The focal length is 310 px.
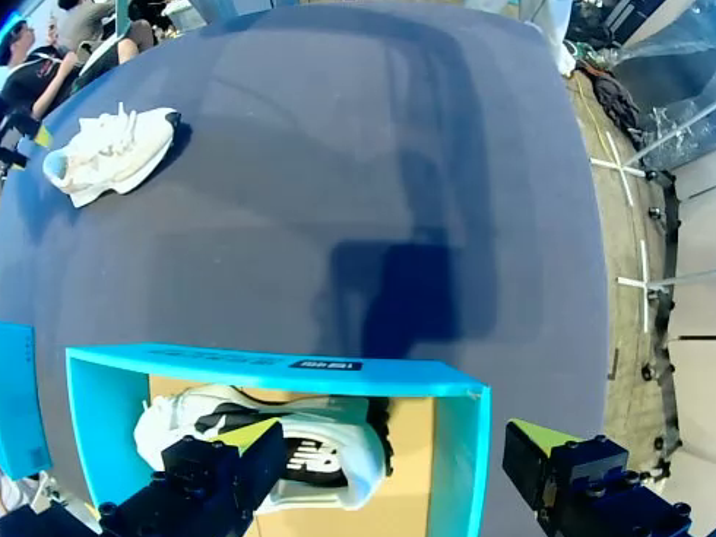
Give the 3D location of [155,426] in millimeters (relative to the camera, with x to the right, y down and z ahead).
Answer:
(-225, 157, 247)

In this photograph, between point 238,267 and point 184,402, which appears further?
point 238,267

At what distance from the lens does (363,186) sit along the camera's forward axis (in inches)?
13.73

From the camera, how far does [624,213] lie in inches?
43.53

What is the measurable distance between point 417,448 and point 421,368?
0.115 m

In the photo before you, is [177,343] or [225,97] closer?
[177,343]

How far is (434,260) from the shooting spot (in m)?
0.327

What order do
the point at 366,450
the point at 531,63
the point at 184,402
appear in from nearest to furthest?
the point at 366,450
the point at 184,402
the point at 531,63

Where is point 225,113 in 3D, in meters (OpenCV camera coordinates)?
(-0.200, -0.234, 0.389)

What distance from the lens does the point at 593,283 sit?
31.1 centimetres

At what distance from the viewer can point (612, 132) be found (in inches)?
47.47

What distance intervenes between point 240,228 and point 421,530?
418 mm

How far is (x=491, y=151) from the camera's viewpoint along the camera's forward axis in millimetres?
352

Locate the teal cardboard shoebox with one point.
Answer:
(284, 366)

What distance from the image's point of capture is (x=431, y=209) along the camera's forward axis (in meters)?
0.338

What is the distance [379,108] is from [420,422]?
1.261 ft

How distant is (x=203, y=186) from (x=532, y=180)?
16.72 inches

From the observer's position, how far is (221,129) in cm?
38.2
